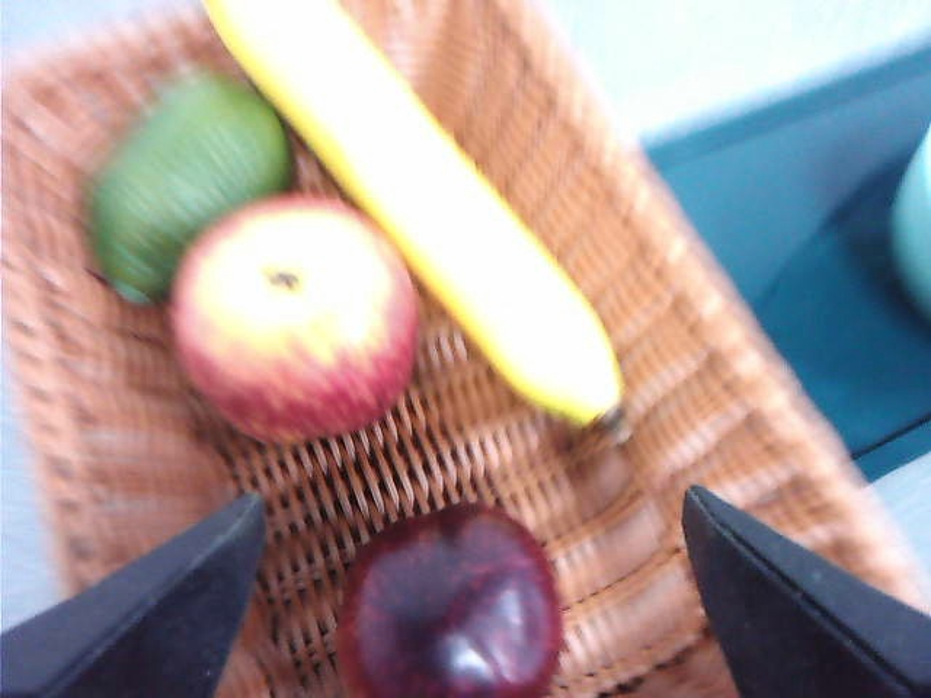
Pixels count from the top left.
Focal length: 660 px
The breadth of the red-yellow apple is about 6.7cm.
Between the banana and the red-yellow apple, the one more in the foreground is the red-yellow apple.
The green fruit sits 20.7cm from the camera.
